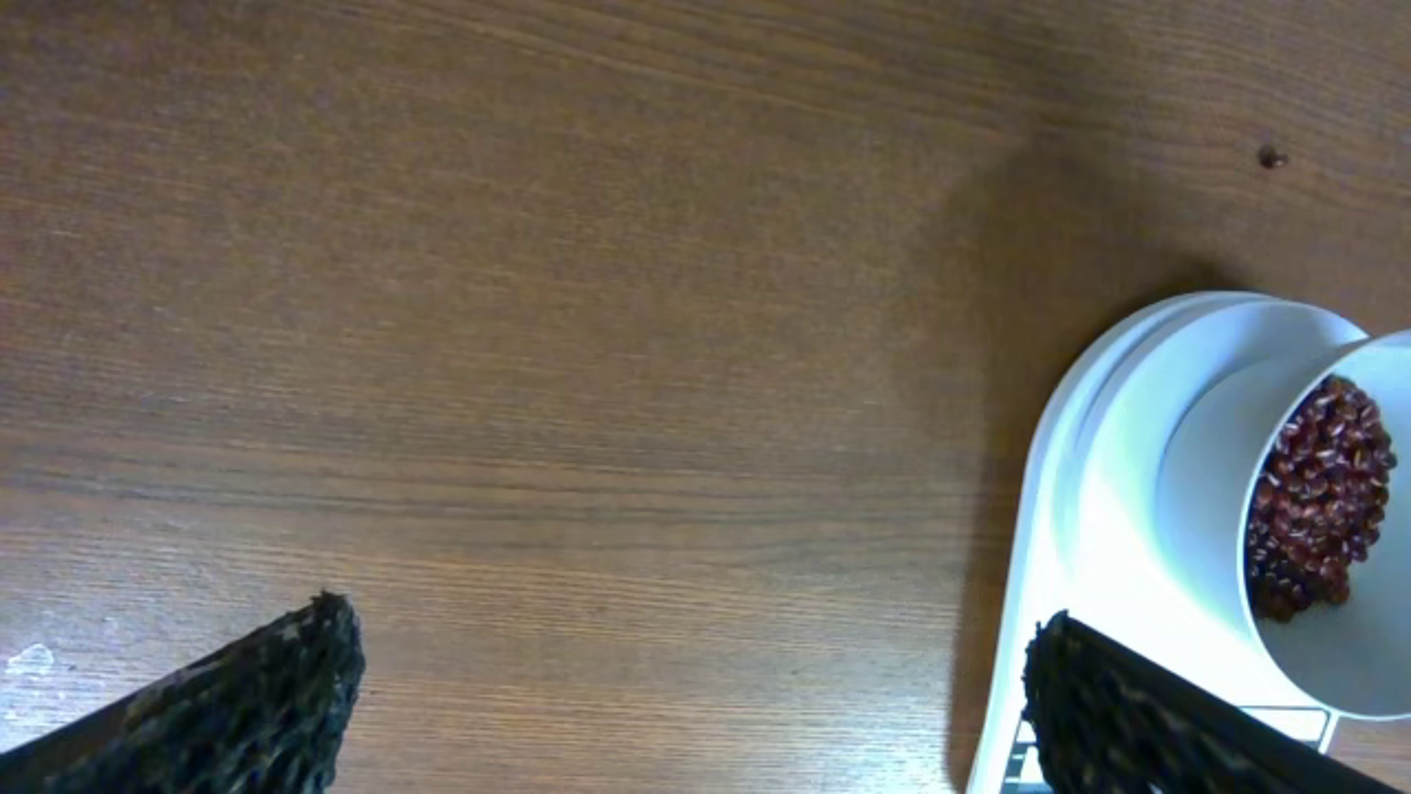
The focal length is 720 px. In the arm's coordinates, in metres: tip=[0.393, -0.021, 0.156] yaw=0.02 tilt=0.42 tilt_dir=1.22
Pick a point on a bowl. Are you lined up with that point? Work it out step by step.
Bowl: at (1339, 649)
Spot straight below the gripper: (631, 461)
Error right in the picture ≈ 0.240 m
Error up in the picture ≈ -0.062 m
Picture right, in the arm's axes = (cos(yaw), sin(yaw)) = (cos(0.02), sin(0.02)) = (1.000, 0.020)
Picture up, in the arm's axes = (-sin(yaw), cos(yaw)) = (-0.020, 1.000)
Move = error right × picture right + error up × picture up = 0.240 × (1.000, 0.020) + (-0.062) × (-0.020, 1.000) = (0.241, -0.057) m
Goal = tip + move = (0.393, -0.021) + (0.241, -0.057) = (0.634, -0.078) m
Length of the move = √(0.241² + (-0.057)²) = 0.248 m
Lined up (within 0.02 m)? 0.248 ≥ 0.02, so no
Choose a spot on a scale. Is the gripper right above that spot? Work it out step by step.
Scale: at (1090, 572)
Spot straight below the gripper: (631, 461)
Error right in the picture ≈ 0.160 m
Error up in the picture ≈ -0.038 m
Picture right, in the arm's axes = (cos(yaw), sin(yaw)) = (cos(0.02), sin(0.02)) = (1.000, 0.020)
Picture up, in the arm's axes = (-sin(yaw), cos(yaw)) = (-0.020, 1.000)
Move = error right × picture right + error up × picture up = 0.160 × (1.000, 0.020) + (-0.038) × (-0.020, 1.000) = (0.161, -0.035) m
Goal = tip + move = (0.393, -0.021) + (0.161, -0.035) = (0.554, -0.056) m
Length of the move = √(0.161² + (-0.035)²) = 0.165 m
Lined up (within 0.02 m)? 0.165 ≥ 0.02, so no
